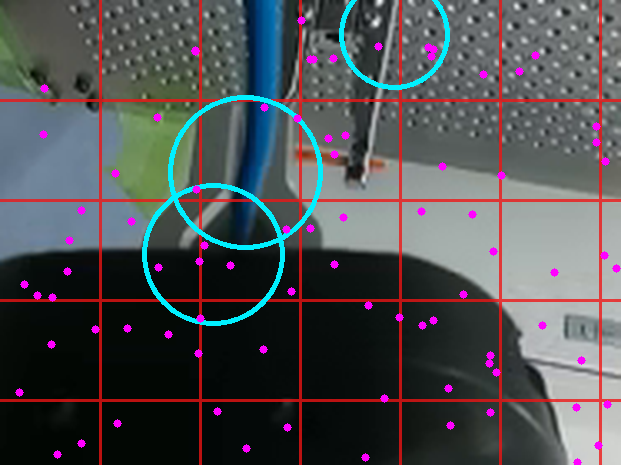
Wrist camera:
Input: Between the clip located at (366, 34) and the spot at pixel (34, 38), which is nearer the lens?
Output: The clip located at (366, 34)
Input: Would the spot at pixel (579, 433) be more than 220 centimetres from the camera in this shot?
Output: Nope
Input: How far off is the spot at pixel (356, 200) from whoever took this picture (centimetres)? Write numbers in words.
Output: One hundred fifteen centimetres
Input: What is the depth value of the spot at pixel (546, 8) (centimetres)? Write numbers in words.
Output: Forty-eight centimetres
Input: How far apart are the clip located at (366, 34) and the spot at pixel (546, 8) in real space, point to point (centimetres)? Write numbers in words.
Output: Twenty-three centimetres
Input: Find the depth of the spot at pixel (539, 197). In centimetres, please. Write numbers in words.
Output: One hundred fourteen centimetres
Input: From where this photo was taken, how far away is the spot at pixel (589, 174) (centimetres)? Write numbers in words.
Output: Sixty-six centimetres
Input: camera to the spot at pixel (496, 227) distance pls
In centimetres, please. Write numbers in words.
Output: One hundred thirteen centimetres
